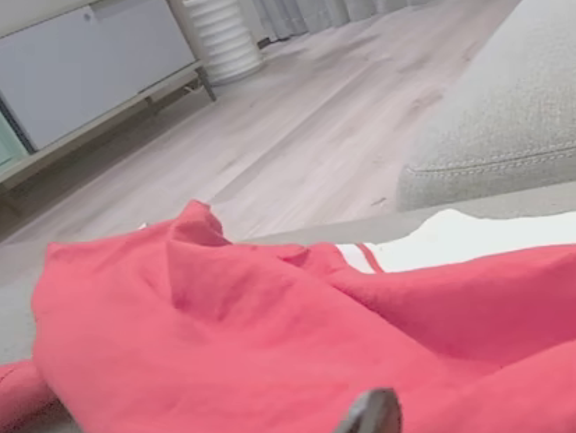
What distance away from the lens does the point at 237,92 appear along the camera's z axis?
320.5cm

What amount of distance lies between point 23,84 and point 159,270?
7.725 feet

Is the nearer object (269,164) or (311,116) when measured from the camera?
(269,164)

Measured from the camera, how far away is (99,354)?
242 millimetres

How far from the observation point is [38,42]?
2583 mm

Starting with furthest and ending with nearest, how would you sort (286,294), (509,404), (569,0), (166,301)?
(569,0) > (166,301) > (286,294) > (509,404)

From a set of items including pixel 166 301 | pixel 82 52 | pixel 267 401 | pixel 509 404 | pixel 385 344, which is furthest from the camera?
pixel 82 52

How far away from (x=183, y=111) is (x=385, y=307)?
10.172 ft

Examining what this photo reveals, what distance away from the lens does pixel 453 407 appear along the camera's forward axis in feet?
0.405

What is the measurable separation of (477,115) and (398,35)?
8.894 feet

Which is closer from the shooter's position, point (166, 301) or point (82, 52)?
point (166, 301)

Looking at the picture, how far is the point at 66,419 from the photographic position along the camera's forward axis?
0.291m

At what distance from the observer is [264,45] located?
4203 mm

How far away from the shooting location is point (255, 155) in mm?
2185

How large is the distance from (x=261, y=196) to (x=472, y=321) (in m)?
1.645

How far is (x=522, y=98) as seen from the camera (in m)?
0.545

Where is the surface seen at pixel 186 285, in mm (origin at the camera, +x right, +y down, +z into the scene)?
(-36, 26, 276)

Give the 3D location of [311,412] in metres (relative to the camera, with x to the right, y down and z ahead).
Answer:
(0.004, 0.047, 0.169)

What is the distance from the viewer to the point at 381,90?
237.2 cm

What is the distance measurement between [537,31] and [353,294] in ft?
1.773

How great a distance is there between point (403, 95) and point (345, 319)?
2.049 metres

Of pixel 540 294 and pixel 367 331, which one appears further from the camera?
pixel 367 331

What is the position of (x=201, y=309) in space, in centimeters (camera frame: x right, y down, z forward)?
(-3.0, 3.3, 26.4)
